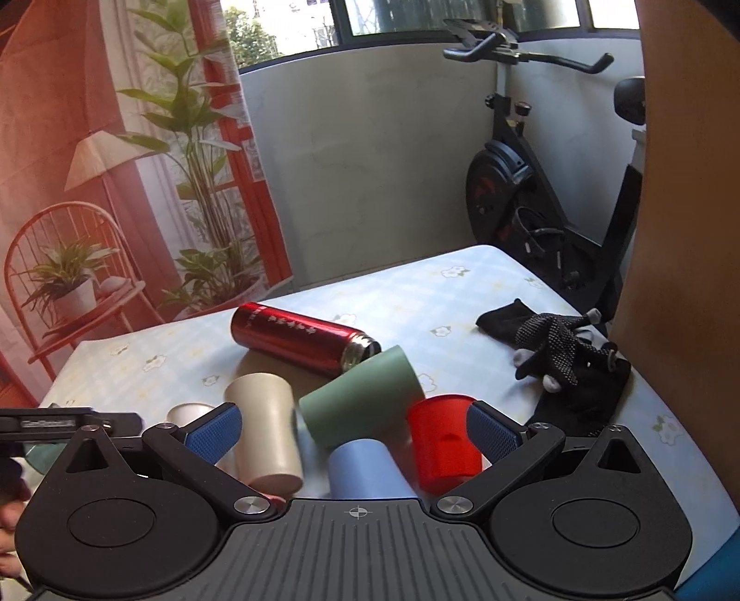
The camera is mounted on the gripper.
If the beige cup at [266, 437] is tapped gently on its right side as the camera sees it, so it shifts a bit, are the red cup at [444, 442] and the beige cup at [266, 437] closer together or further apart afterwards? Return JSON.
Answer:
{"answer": "further apart"}
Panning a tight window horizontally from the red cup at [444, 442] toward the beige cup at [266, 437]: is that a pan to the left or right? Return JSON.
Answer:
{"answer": "left"}
